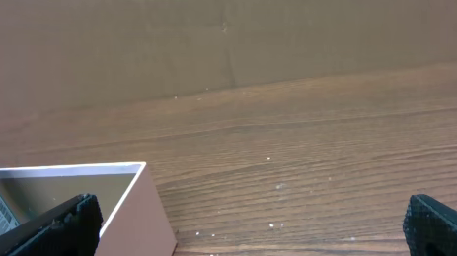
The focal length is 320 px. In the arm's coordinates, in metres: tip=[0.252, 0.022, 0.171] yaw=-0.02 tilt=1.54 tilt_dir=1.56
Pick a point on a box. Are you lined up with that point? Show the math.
Box: pixel (137, 214)
Going straight down, the gripper lands: below the picture
Error right in the picture: about -0.109 m
Error up in the picture: about 0.116 m
Picture right, in the arm's axes = (cos(yaw), sin(yaw)) = (cos(-0.02), sin(-0.02)) = (1.000, -0.020)
Picture up, in the arm's axes = (-sin(yaw), cos(yaw)) = (0.020, 1.000)
Move = error right * picture right + error up * picture up = -0.109 * (1.000, -0.020) + 0.116 * (0.020, 1.000) = (-0.107, 0.118) m
Target = tip + move = (0.252, 0.022) + (-0.107, 0.118) = (0.145, 0.140) m
Length of the move = sqrt((-0.107)^2 + 0.118^2) = 0.159 m
Lined up (within 0.02 m)? 0.159 >= 0.02, so no
